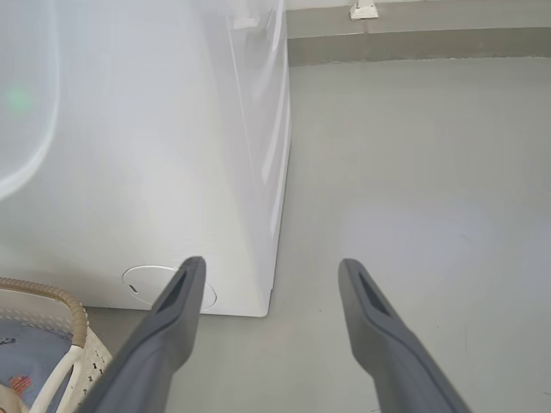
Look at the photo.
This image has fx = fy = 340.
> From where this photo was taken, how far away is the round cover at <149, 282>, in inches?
14.0 inches
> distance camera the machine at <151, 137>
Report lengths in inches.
8.4 inches
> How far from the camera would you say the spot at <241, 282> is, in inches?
13.3 inches
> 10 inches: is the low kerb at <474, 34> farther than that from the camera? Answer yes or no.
yes
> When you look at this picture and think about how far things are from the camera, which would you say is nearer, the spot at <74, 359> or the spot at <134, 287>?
the spot at <74, 359>
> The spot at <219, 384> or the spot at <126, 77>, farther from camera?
the spot at <219, 384>
